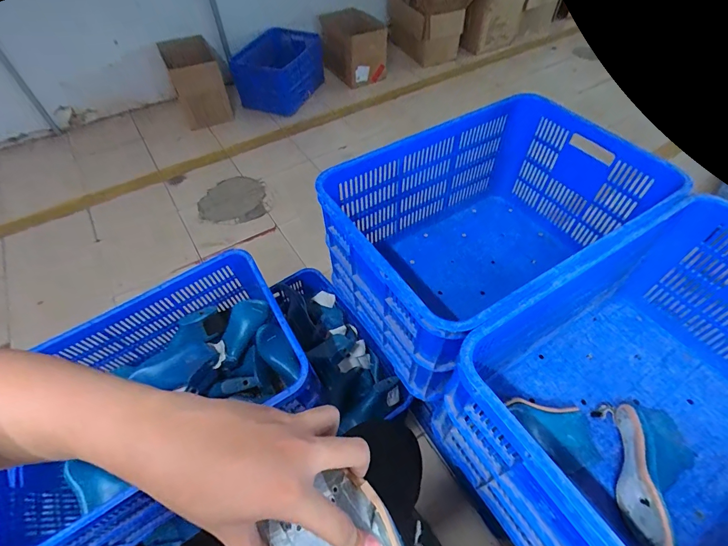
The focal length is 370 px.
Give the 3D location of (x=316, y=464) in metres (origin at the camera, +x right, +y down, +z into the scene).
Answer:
(-0.033, 0.134, 0.256)

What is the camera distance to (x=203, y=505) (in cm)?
22.4

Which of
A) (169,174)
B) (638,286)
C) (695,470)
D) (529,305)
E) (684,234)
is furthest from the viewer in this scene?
(169,174)

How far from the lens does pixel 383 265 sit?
565mm

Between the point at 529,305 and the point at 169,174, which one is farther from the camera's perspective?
the point at 169,174

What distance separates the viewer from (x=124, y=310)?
88.9 centimetres

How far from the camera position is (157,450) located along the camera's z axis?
0.742 feet

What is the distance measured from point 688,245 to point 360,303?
0.685 m

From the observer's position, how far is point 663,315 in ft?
2.781

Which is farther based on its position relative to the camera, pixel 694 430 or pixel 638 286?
pixel 638 286

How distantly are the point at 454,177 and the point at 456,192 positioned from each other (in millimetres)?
59

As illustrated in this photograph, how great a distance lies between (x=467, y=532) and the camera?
3.785ft

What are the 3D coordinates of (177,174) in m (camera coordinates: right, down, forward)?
(-1.158, -0.611, 2.272)

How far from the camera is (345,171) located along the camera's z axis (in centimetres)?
73.4

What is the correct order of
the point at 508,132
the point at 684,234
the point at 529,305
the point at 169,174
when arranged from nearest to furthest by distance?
the point at 529,305
the point at 684,234
the point at 508,132
the point at 169,174

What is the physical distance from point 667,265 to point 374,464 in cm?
75.0

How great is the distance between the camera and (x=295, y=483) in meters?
0.231

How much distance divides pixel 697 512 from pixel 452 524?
2.454 feet

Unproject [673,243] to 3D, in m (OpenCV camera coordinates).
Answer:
(0.640, -0.062, 0.755)

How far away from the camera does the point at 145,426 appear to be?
0.233 m

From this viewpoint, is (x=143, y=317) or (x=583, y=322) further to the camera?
(x=143, y=317)

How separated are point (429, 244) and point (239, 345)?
0.588m

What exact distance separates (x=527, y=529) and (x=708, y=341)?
615 mm
